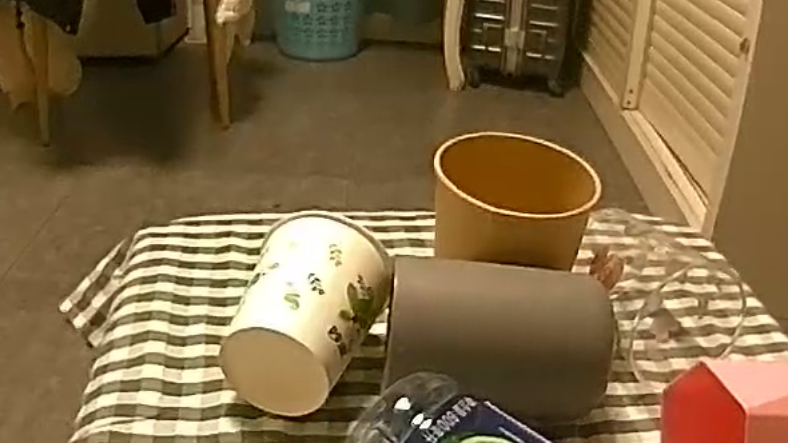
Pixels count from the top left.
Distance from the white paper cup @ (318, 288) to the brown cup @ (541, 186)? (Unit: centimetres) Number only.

15.3

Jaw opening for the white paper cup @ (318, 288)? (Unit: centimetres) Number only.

5.5

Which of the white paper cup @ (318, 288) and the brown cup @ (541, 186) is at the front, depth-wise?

white paper cup

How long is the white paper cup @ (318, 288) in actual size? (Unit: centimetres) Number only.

9.9

